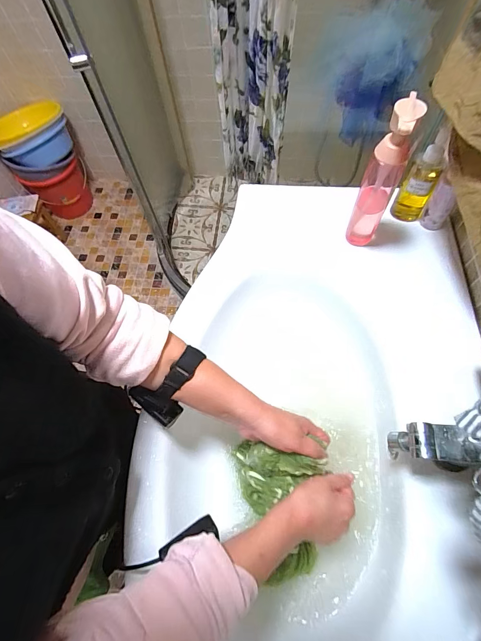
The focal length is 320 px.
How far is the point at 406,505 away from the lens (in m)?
0.44

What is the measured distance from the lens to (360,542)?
0.47m

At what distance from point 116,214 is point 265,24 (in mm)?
1731

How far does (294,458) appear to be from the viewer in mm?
412

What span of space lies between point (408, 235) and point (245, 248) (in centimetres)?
31.7

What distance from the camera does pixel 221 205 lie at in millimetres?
1970

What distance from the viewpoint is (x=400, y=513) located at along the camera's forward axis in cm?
44.8

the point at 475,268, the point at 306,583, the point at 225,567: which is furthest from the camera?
the point at 475,268

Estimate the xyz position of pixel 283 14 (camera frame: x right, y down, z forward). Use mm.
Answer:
(64, -455, 475)

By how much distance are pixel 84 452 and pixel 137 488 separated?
0.493 ft

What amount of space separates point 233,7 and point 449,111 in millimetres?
347

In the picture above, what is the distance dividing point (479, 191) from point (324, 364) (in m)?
0.34

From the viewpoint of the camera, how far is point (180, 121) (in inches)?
71.09

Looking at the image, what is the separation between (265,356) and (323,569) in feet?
1.09

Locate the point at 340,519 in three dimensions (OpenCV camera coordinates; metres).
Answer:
(0.123, 0.246, 0.394)

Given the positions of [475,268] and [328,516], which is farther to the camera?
[475,268]

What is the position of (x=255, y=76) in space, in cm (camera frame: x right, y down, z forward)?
(2.6, -42.0, 54.8)

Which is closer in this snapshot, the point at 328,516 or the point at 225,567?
the point at 225,567

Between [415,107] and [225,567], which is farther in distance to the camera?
[415,107]

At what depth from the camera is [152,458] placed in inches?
18.03

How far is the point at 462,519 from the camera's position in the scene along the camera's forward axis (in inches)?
15.85

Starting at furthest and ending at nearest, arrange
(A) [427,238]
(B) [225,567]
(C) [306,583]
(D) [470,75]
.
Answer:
(A) [427,238]
(C) [306,583]
(D) [470,75]
(B) [225,567]

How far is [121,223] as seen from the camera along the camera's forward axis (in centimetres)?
198.9
